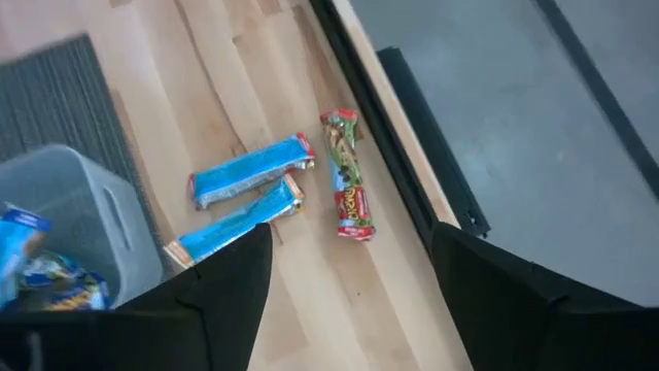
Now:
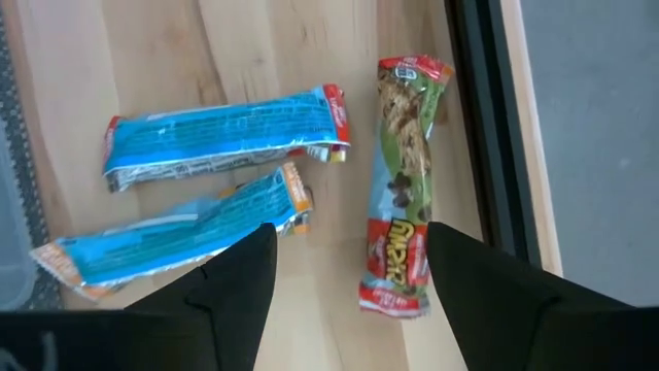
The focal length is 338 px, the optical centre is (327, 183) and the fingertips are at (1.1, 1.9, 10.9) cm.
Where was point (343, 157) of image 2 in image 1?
[313, 164]
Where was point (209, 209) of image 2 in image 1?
[251, 205]
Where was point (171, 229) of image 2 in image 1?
[235, 217]
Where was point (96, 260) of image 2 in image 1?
[198, 243]
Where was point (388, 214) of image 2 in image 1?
[341, 187]
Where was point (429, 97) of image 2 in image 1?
[347, 127]
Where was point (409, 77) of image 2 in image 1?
[335, 121]
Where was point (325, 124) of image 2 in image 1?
[301, 150]
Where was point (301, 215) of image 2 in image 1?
[299, 202]
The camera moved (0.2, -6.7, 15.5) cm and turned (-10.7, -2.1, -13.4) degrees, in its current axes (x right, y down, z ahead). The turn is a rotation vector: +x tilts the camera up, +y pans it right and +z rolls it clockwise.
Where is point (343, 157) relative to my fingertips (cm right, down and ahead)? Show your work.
In image 1: (313, 164)
Lens distortion: small
Corrected for the turn = (313, 164) rotated by (10.7, 2.1, 13.4) degrees = (338, 98)
Parallax in y = 98 - 157 = -59 px
Pixels from centre = 98 - 183 = -85 px
Depth = (focal length * move down - pixels from centre * move ahead) / parallax = (338 * (-6.7) - (-85) * 15.5) / (-59) = (-2264.6 - (-1317.5)) / (-59) = -947.1 / (-59) = 16.1 cm
Right of the camera = (x - centre x) * depth / focal length = (343 - 327) * 16.1 / 338 = 0.8 cm
Down from the camera = (y - centre y) * depth / focal length = (157 - 183) * 16.1 / 338 = -1.2 cm
From the fingertips = (right, down, depth) - fingertips = (0.8, -1.2, 16.1) - (1.1, 1.9, 10.9) = (-0.3, -3.1, 5.2) cm
Would closing now pinch that exact spot? no
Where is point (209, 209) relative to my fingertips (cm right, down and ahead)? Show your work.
In image 1: (251, 205)
Lens distortion: small
Corrected for the turn = (251, 205) rotated by (10.7, 2.1, 13.4) degrees = (267, 125)
Parallax in y = 125 - 209 = -84 px
Pixels from centre = 125 - 183 = -58 px
Depth = (focal length * move down - pixels from centre * move ahead) / parallax = (338 * (-6.7) - (-58) * 15.5) / (-84) = (-2264.6 - (-899)) / (-84) = -1365.6 / (-84) = 16.3 cm
Right of the camera = (x - centre x) * depth / focal length = (209 - 327) * 16.3 / 338 = -5.7 cm
Down from the camera = (y - centre y) * depth / focal length = (209 - 183) * 16.3 / 338 = 1.3 cm
From the fingertips = (right, down, depth) - fingertips = (-5.7, 1.3, 16.3) - (1.1, 1.9, 10.9) = (-6.8, -0.6, 5.4) cm
Would closing now pinch that exact spot? no
